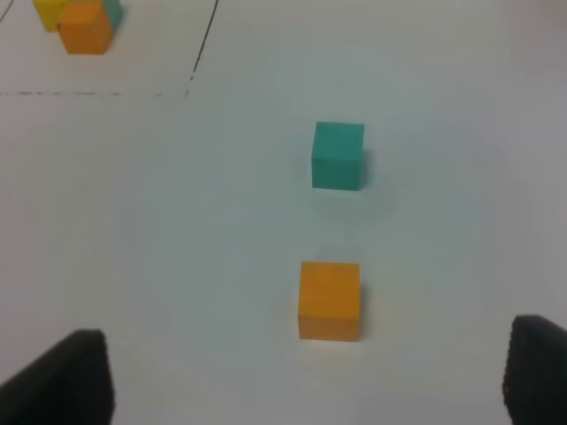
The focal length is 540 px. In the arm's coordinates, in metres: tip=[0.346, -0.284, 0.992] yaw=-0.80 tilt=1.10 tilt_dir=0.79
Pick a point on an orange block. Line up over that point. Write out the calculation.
Orange block: pixel (330, 291)
Where the gripper would land: below the picture
Error right in the picture ~ 0.028 m
Error up in the picture ~ 0.136 m
Picture right, in the arm's axes = (cos(yaw), sin(yaw)) = (cos(-0.80), sin(-0.80)) = (0.697, -0.717)
Picture up, in the arm's axes = (-sin(yaw), cos(yaw)) = (0.717, 0.697)
Move = error right * picture right + error up * picture up = 0.028 * (0.697, -0.717) + 0.136 * (0.717, 0.697) = (0.117, 0.075) m
New position = tip + move = (0.346, -0.284) + (0.117, 0.075) = (0.463, -0.209) m
Length of the move = sqrt(0.117**2 + 0.075**2) = 0.139 m
Lined up to begin with (within 0.02 m)? 0.139 >= 0.02, so no
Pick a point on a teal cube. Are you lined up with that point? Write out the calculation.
Teal cube: pixel (337, 143)
Where the gripper would land: below the picture
Error right in the picture ~ 0.043 m
Error up in the picture ~ 0.271 m
Picture right, in the arm's axes = (cos(yaw), sin(yaw)) = (cos(-0.80), sin(-0.80)) = (0.697, -0.717)
Picture up, in the arm's axes = (-sin(yaw), cos(yaw)) = (0.717, 0.697)
Move = error right * picture right + error up * picture up = 0.043 * (0.697, -0.717) + 0.271 * (0.717, 0.697) = (0.224, 0.158) m
New position = tip + move = (0.346, -0.284) + (0.224, 0.158) = (0.570, -0.126) m
Length of the move = sqrt(0.224**2 + 0.158**2) = 0.274 m
Lined up (within 0.02 m)? 0.274 >= 0.02, so no
